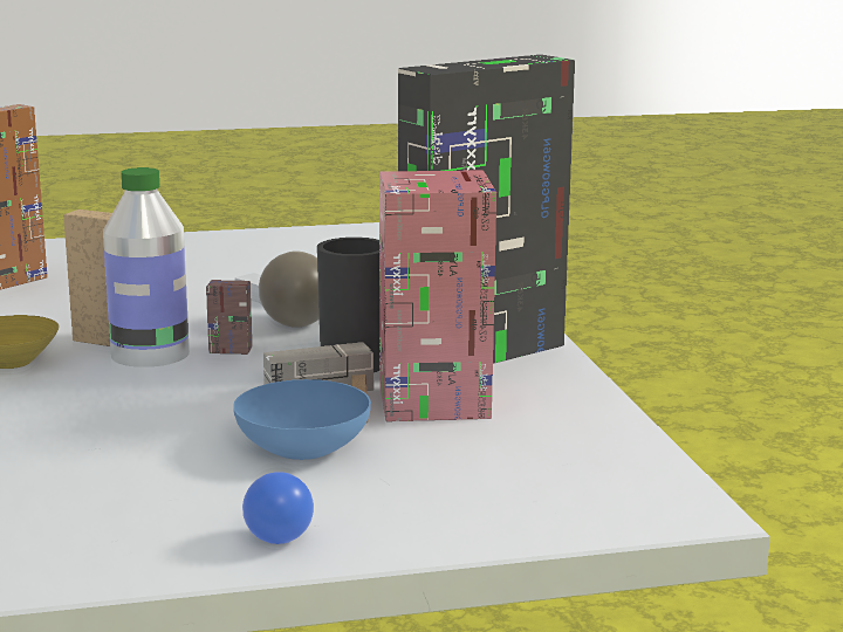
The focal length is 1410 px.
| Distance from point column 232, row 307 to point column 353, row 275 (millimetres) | 121 mm |
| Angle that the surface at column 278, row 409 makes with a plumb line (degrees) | 39 degrees |
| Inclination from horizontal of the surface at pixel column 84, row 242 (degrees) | 90 degrees |
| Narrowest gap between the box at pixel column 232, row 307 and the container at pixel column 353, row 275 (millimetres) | 63 mm |
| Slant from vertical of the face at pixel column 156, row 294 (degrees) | 0 degrees |
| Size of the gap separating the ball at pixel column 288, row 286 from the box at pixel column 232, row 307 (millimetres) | 35 mm |
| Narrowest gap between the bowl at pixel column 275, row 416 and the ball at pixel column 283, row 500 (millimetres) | 73 mm |
